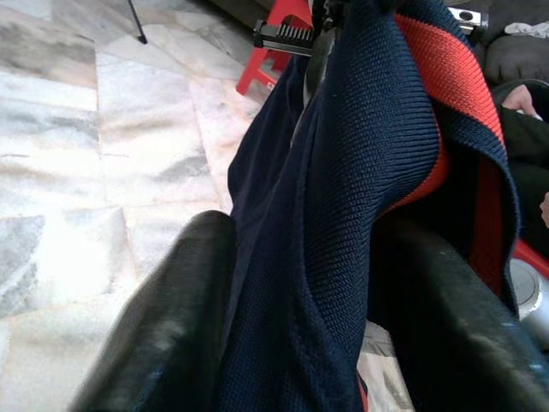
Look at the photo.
Depth to the spot at pixel (430, 262), please.
Answer:
6.8 cm
I need the actual distance from the spot at pixel (430, 262) to the spot at pixel (437, 253), not the on-screen one.
Answer:
0.3 cm
From the camera's point of view, is the spot at pixel (473, 299) more than 7 cm away?
Answer:
no
Can you tell how far the spot at pixel (314, 166) is from the camera?
Answer:
7.1 cm
Checking: how far is the spot at pixel (444, 25) from the spot at pixel (413, 16)?
Answer:
0.7 cm
Distance of the spot at pixel (437, 253) from the lens?
Answer:
6.9 cm
Where along the depth axis is the spot at pixel (413, 16), counting from the camera?
Answer:
7.2 cm
does the spot at pixel (6, 265) exceed 30 cm in distance from the camera
Answer:
yes
